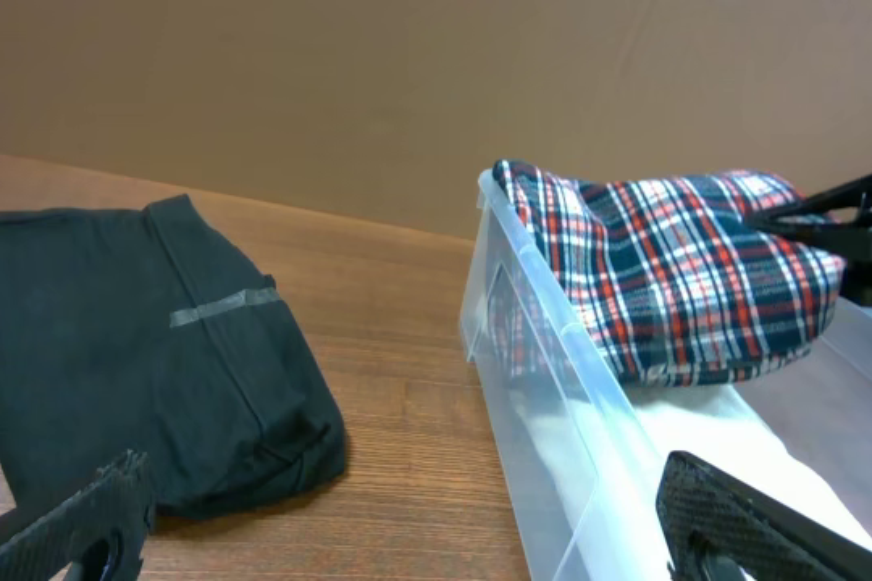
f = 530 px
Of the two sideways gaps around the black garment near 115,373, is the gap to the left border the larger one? No
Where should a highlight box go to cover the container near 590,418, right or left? Right
